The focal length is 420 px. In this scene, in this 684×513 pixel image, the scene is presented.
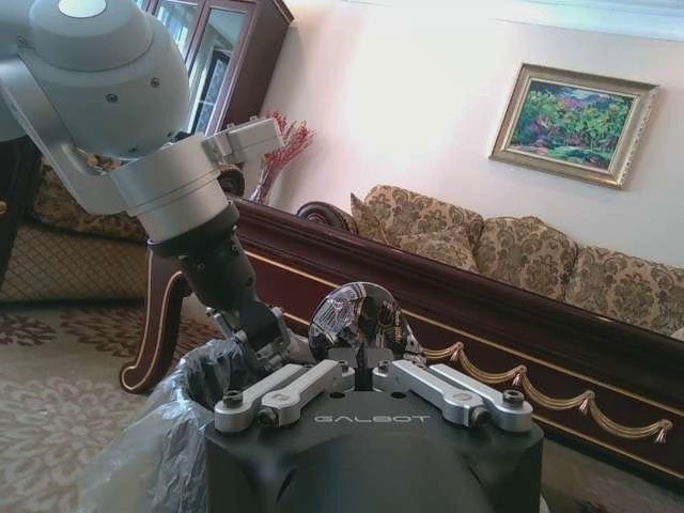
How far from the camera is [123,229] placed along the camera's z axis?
1343 millimetres

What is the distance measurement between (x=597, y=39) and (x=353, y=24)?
1.658 m

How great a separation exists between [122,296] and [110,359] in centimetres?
45.8

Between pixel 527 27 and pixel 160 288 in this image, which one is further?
pixel 527 27

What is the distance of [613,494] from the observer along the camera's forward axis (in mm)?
1362

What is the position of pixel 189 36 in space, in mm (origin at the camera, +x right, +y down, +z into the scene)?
(-1091, -1653, 3092)

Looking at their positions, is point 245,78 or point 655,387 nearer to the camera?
point 655,387

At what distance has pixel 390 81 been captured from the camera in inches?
118.97

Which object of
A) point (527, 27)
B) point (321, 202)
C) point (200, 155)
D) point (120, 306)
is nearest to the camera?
point (200, 155)

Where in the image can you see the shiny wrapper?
(358,322)

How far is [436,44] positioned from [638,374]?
2846 mm

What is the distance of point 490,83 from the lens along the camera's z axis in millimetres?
2799

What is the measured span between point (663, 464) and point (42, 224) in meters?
1.476

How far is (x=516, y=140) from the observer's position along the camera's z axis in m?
2.713

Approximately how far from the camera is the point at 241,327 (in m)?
0.314

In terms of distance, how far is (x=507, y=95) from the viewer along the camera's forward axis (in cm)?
275.7

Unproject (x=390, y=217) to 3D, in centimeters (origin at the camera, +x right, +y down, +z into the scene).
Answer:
(33.5, -25.7, 260.2)

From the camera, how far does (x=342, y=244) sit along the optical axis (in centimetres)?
80.8
